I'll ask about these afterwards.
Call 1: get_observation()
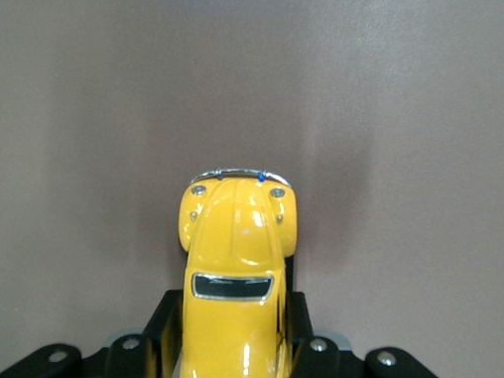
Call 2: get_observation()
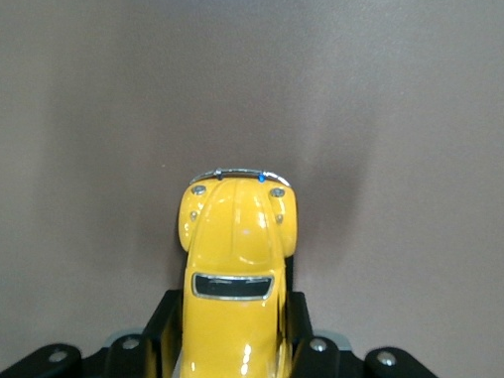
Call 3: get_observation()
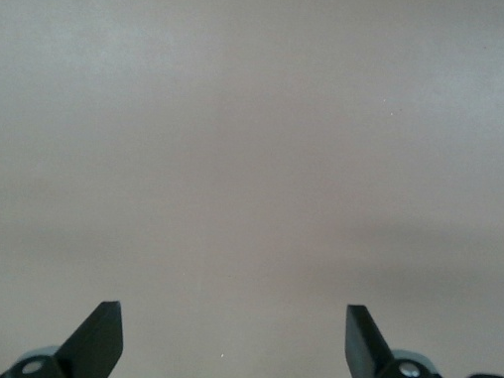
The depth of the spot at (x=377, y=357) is 114mm.
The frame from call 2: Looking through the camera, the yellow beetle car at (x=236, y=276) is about 136mm away.
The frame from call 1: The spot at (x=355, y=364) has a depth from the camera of 114mm.
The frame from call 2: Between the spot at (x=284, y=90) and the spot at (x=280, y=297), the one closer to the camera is the spot at (x=280, y=297).
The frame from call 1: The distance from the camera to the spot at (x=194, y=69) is 166mm.
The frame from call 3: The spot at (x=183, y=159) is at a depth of 601mm.
